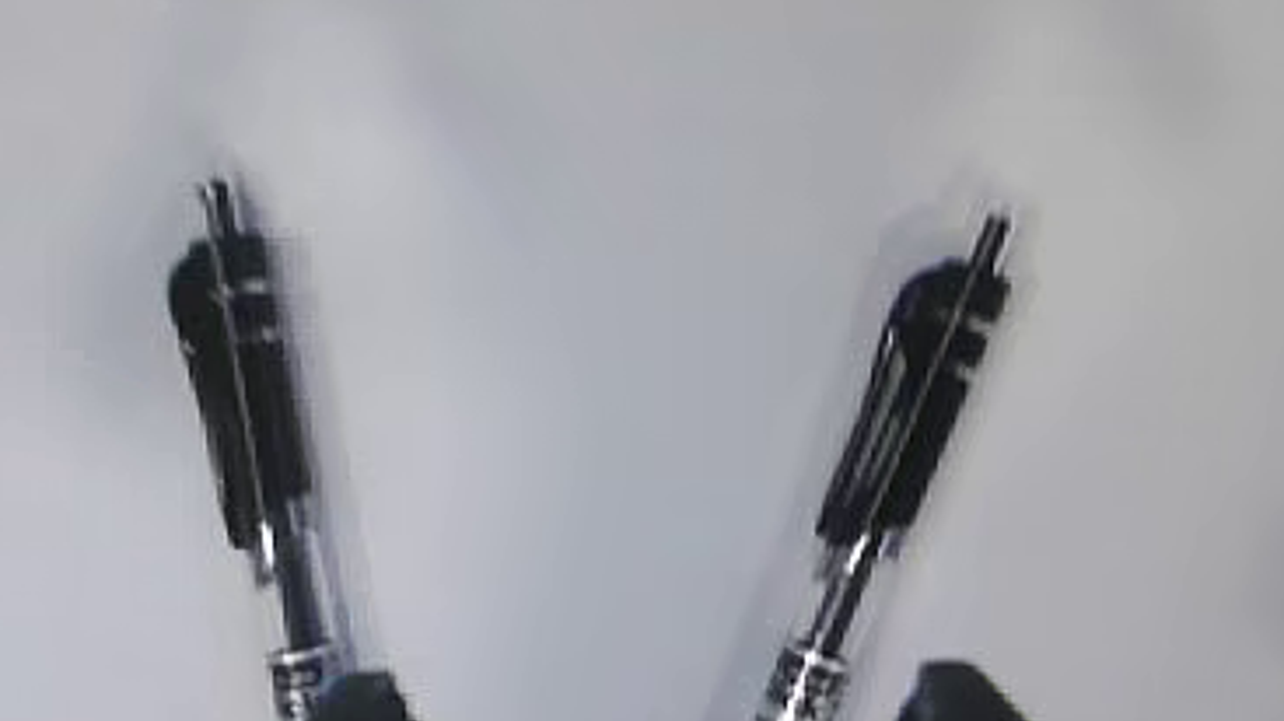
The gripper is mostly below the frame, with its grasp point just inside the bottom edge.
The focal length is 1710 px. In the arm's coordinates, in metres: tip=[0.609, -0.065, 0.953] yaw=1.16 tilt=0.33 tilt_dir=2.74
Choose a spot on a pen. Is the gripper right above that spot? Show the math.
Pen: at (229, 320)
Going straight down, the gripper lands at: (627, 419)
Offset right in the image: about -0.061 m
Offset up in the image: about 0.016 m
Image right, in the arm's axes = (cos(yaw), sin(yaw)) = (cos(1.16), sin(1.16)) = (0.399, 0.917)
Image up, in the arm's axes = (-sin(yaw), cos(yaw)) = (-0.917, 0.399)
Move = offset right * image right + offset up * image up = -0.061 * (0.399, 0.917) + 0.016 * (-0.917, 0.399) = (-0.039, -0.050) m
New position = tip + move = (0.609, -0.065) + (-0.039, -0.050) = (0.570, -0.115) m
Length of the move = sqrt((-0.039)^2 + (-0.050)^2) = 0.063 m
Lined up (within 0.02 m)? 0.063 >= 0.02, so no
